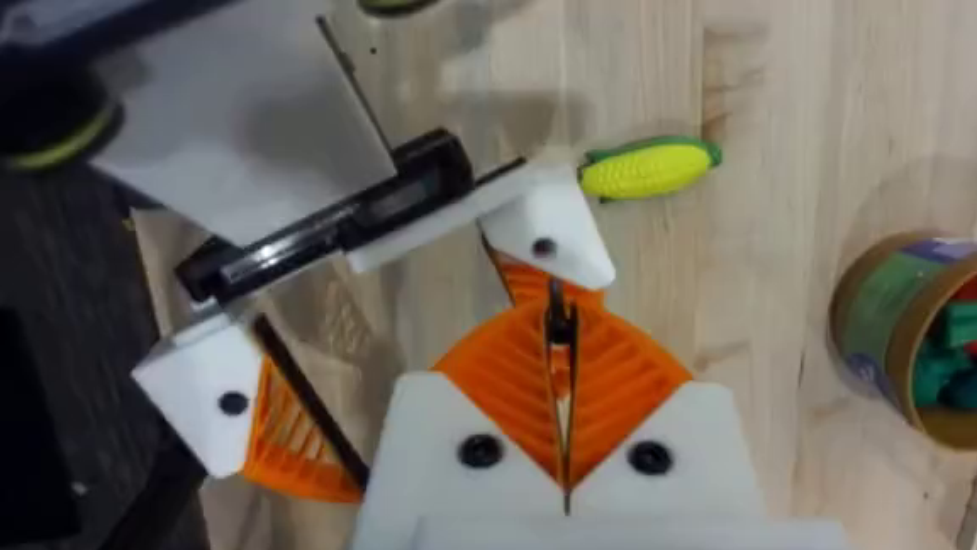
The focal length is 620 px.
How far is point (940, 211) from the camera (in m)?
0.48
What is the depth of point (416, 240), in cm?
21.3
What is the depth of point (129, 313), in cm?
117.9
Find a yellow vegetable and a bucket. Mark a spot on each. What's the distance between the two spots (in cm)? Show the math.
Yellow vegetable: pixel (648, 168), depth ~ 39.1 cm
Bucket: pixel (950, 342), depth ~ 39.3 cm
Offset across the image ~ 22.1 cm
Depth offset = 39.3 - 39.1 = 0.2 cm
Distance = sqrt(offset across the image**2 + depth offset**2) = sqrt(22.1**2 + 0.2**2) = 22.1 cm
